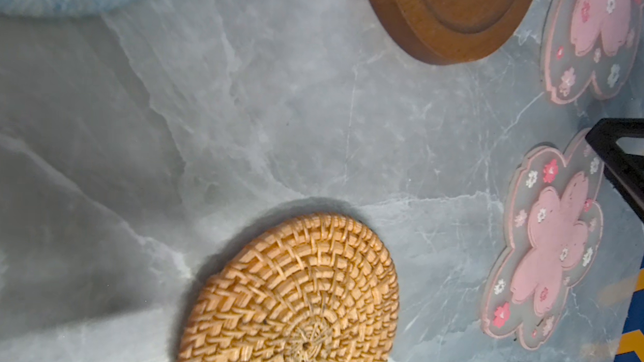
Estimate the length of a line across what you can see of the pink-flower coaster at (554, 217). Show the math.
Physical size ≈ 14.3 cm
Opposite edges: (521, 344), (574, 137)
Size in the image = √((574 - 521)² + (344 - 137)²) = 214 px
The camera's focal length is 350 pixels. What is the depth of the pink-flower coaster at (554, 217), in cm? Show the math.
Distance = focal length · physical size / size in the image = 350 · 14.3 / 214 = 23.4 cm
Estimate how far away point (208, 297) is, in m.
0.119
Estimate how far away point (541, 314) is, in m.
0.267
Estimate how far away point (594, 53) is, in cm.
21.6
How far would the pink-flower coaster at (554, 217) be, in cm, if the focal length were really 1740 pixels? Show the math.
Distance = focal length · physical size / size in the image = 1740 · 14.3 / 214 = 116.3 cm
